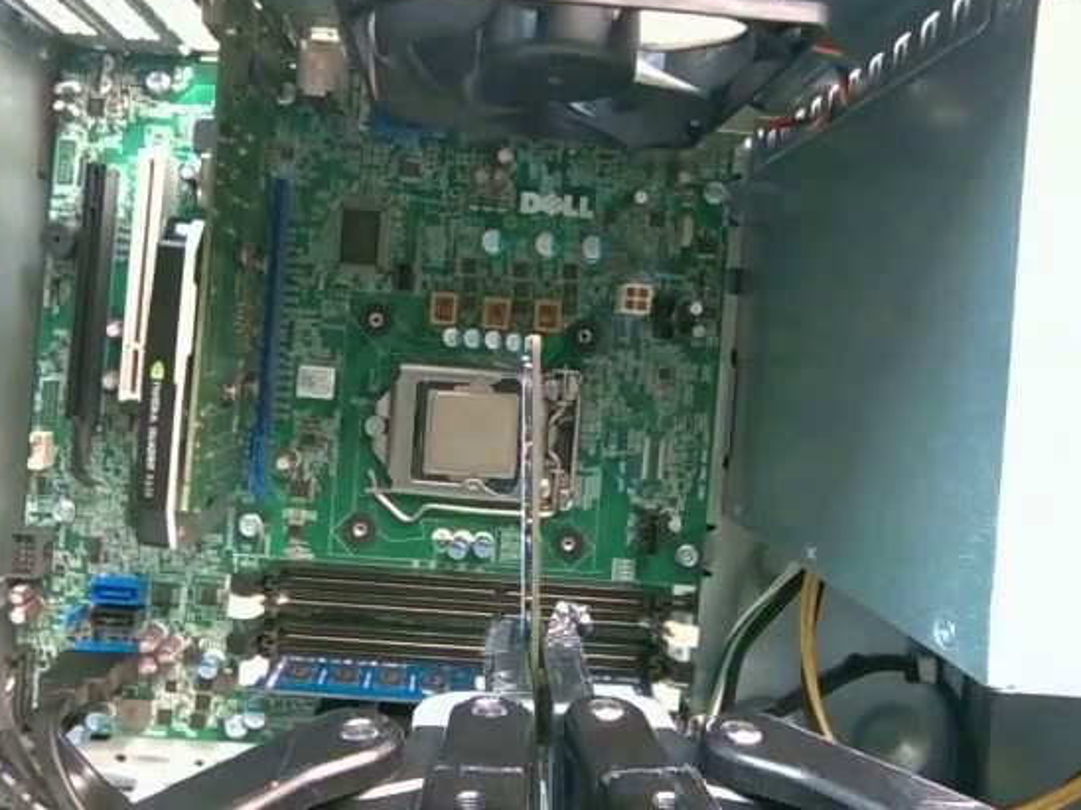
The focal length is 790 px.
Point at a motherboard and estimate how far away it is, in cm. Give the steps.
Pixel: (298, 286)
Edge pixels: (37, 347), (713, 430)
Size in the image = sqrt((713 - 37)^2 + (430 - 347)^2) = 681 px
True size: about 24.4 cm
Depth = focal length * true size / size in the image = 790 * 24.4 / 681 = 28.3 cm
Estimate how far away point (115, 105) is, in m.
0.278
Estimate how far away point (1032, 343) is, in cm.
14.3
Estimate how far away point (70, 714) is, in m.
0.236
